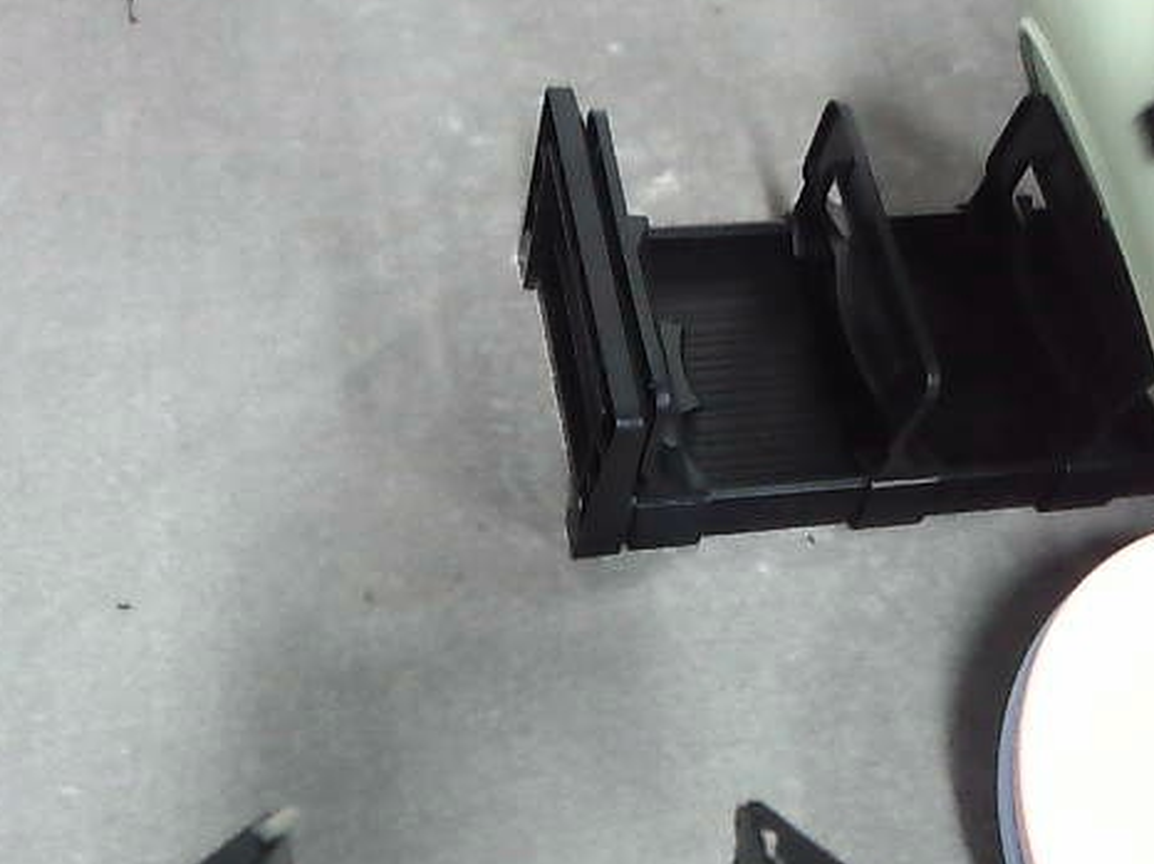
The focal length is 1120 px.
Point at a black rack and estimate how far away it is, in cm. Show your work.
Pixel: (853, 362)
Endpoints: (839, 108), (881, 524)
Size in the image = √((881 − 839)² + (524 − 108)²) = 418 px
Physical size ≈ 13.1 cm
Distance = focal length × physical size ÷ size in the image = 1120 × 13.1 ÷ 418 = 35.1 cm
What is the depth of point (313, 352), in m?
0.384
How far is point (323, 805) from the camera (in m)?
0.323
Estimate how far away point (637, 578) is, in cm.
36.1
